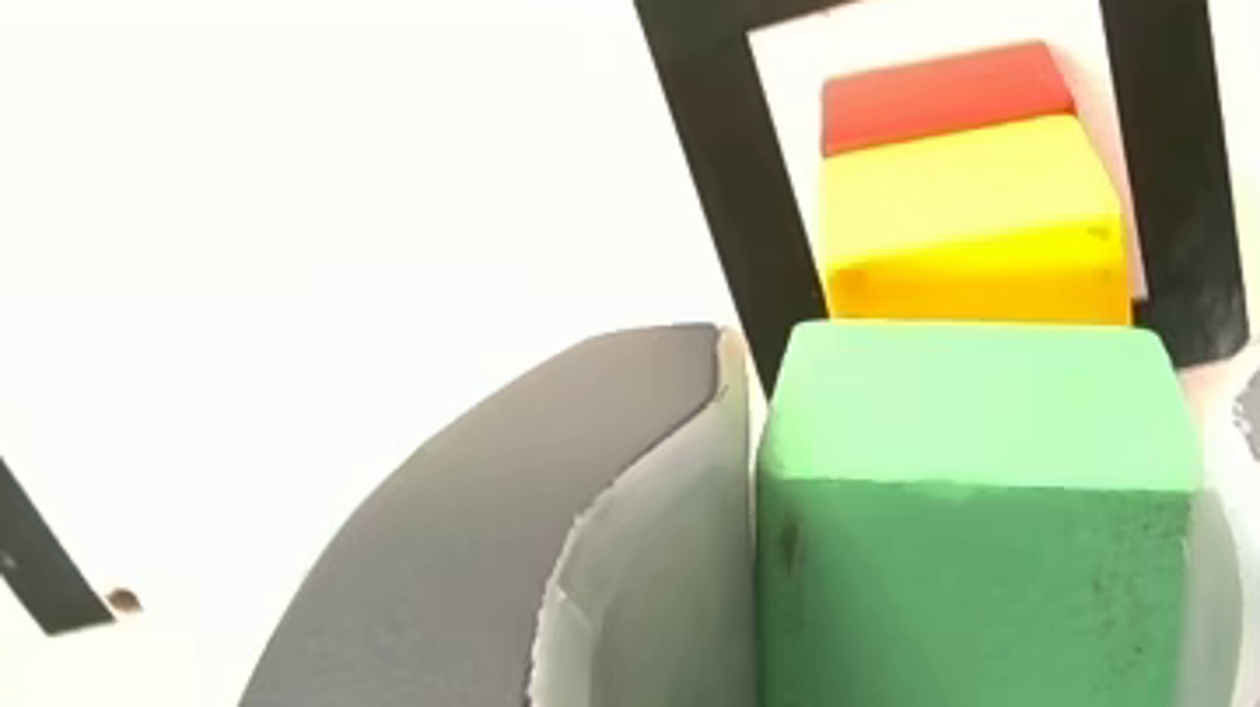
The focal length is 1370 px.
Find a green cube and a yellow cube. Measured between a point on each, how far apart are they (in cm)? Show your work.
Green cube: at (978, 491), depth ~ 10.7 cm
Yellow cube: at (992, 222), depth ~ 18.4 cm
Offset in the image plane ~ 3.8 cm
Depth offset = 18.4 - 10.7 = 7.7 cm
Straight-line distance = sqrt(offset in the image plane**2 + depth offset**2) = sqrt(3.8**2 + 7.7**2) = 8.6 cm
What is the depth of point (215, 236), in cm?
27.4
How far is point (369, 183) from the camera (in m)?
0.266
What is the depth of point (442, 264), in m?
0.274
